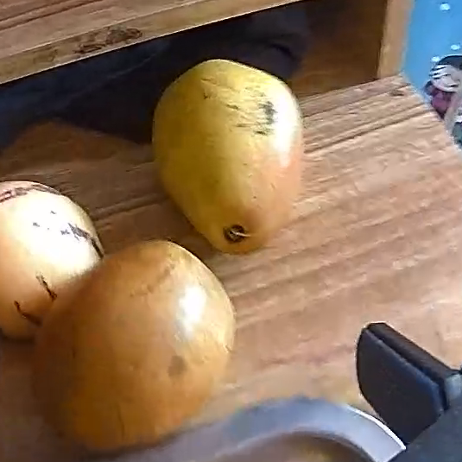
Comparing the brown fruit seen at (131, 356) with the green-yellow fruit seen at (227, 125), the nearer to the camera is the brown fruit.
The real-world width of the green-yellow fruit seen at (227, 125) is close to 2 in.
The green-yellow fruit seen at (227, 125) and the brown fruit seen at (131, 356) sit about 3 in from each other.
